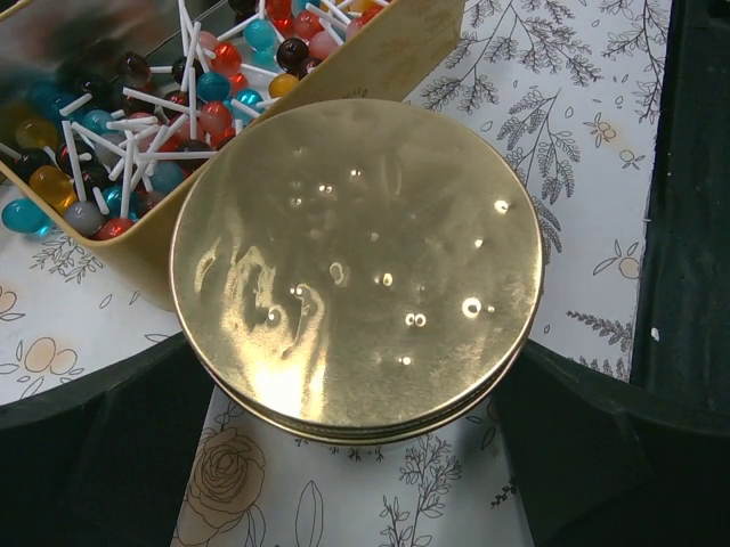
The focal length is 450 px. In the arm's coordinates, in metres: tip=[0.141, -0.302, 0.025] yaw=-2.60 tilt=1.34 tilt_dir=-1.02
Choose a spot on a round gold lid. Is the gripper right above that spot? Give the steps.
Round gold lid: pixel (356, 267)
Going straight down, the gripper lands at: (351, 331)
Error right in the image ≈ 0.004 m
Error up in the image ≈ -0.006 m (as if seen from straight overhead; perspective puts the point's pixel above the landing spot)
Image right, in the arm's axes = (cos(yaw), sin(yaw)) = (cos(-2.60), sin(-2.60)) = (-0.857, -0.516)
Image up, in the arm's axes = (-sin(yaw), cos(yaw)) = (0.516, -0.857)
Move = error right × image right + error up × image up = 0.004 × (-0.857, -0.516) + (-0.006) × (0.516, -0.857) = (-0.007, 0.003) m
New position = tip + move = (0.141, -0.302) + (-0.007, 0.003) = (0.134, -0.299) m
Distance to move = √((-0.007)² + 0.003²) = 0.008 m
Lined up (within 0.02 m)? 0.008 < 0.02, so yes
